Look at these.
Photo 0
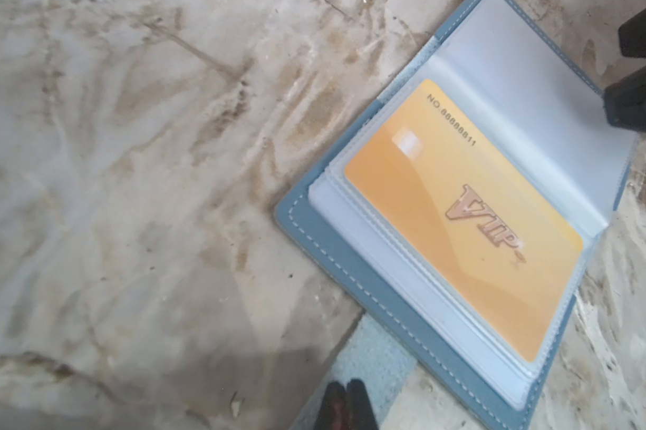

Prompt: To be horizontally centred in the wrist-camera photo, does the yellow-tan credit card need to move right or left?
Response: left

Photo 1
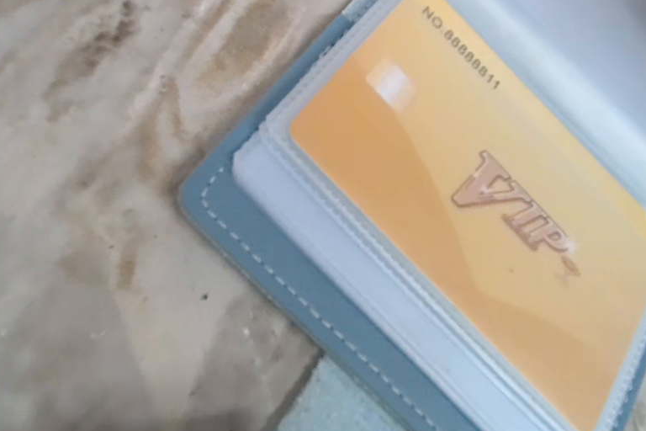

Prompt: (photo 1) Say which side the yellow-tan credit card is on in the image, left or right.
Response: right

